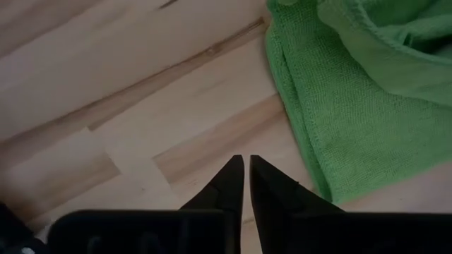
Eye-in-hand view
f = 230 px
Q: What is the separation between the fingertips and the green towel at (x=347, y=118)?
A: Approx. 4.8 in.
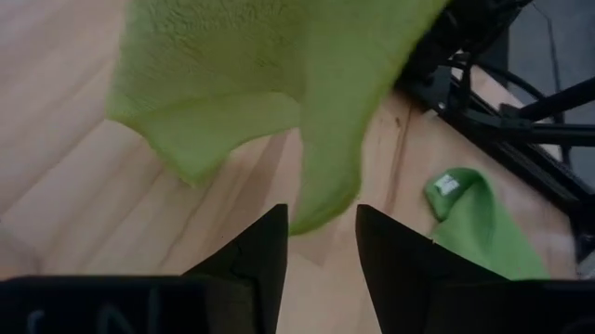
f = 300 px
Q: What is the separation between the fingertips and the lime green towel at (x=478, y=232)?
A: Approx. 11.4 in.
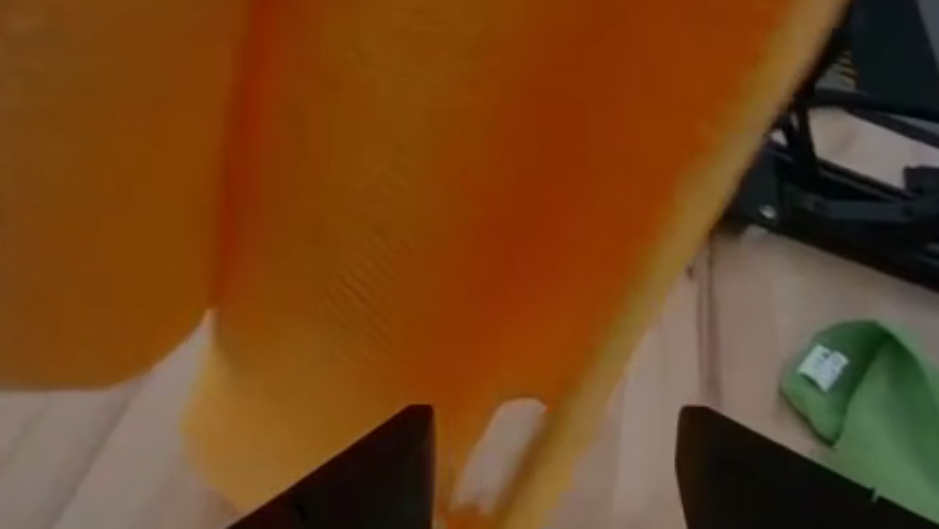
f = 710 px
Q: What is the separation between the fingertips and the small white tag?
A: Approx. 12.8 in.
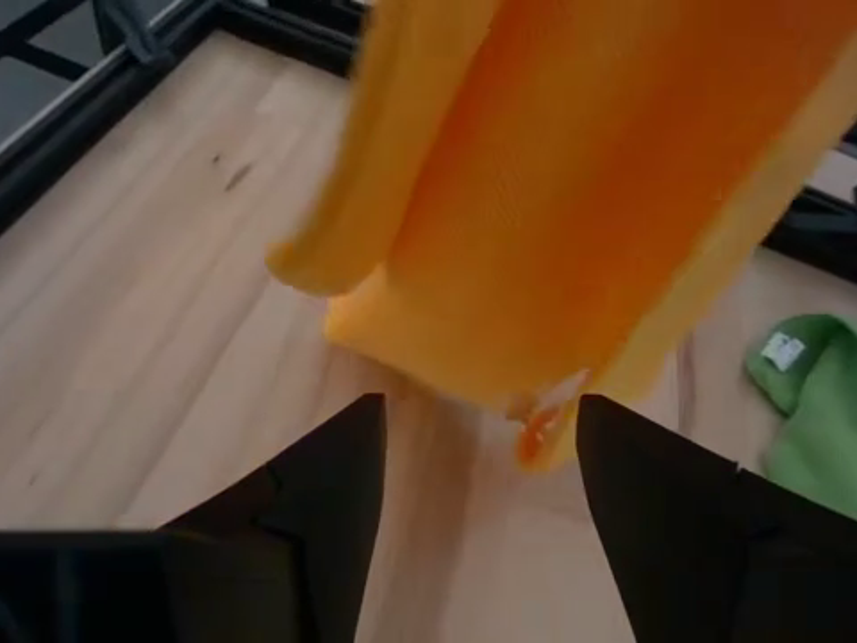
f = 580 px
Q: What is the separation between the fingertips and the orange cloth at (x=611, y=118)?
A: Approx. 3.2 in.
